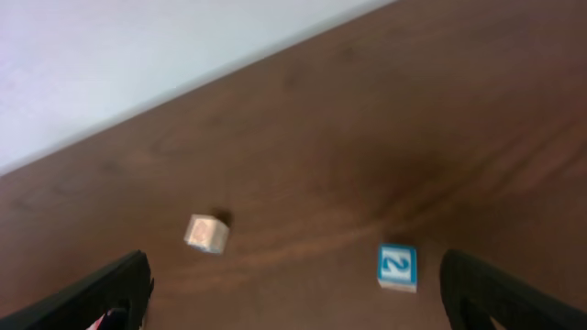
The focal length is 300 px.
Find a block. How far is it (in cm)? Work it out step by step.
Pixel: (398, 265)
Opposite edges: (378, 268), (415, 268)
Size in pixels = 415 - 378 = 37 px
True size ≈ 2.9 cm
Distance = focal length · true size / size in pixels = 300 · 2.9 / 37 = 23.5 cm
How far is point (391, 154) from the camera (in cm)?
31.8
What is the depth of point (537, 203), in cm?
25.1
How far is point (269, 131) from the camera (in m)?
0.392
